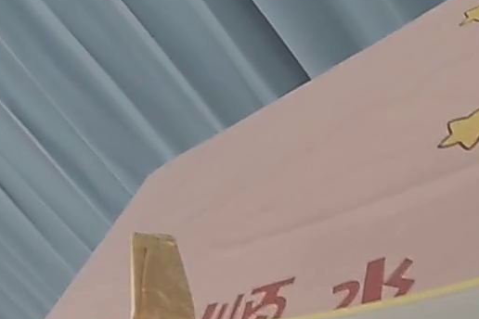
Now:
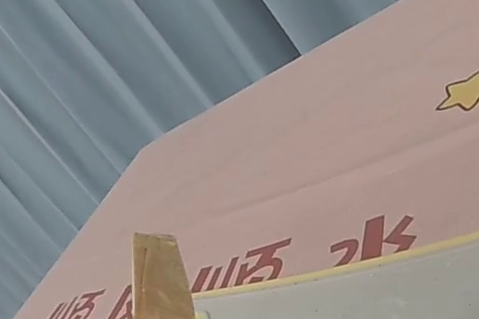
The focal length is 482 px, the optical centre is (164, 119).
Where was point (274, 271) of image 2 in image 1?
[278, 310]
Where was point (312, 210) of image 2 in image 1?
[316, 249]
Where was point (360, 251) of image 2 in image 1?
[361, 294]
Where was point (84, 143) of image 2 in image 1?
[94, 163]
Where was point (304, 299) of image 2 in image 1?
out of view
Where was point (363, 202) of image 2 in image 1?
[365, 242]
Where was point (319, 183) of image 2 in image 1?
[323, 221]
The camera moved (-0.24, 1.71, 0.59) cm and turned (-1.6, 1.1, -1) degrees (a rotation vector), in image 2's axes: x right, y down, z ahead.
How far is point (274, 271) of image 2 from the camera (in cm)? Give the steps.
Match in image 1: (278, 310)
Lens distortion: too large to triangulate
Estimated depth ≈ 23.4 cm
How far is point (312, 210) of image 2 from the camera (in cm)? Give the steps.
Match in image 1: (316, 249)
Lens distortion: too large to triangulate
Estimated depth ≈ 25.7 cm
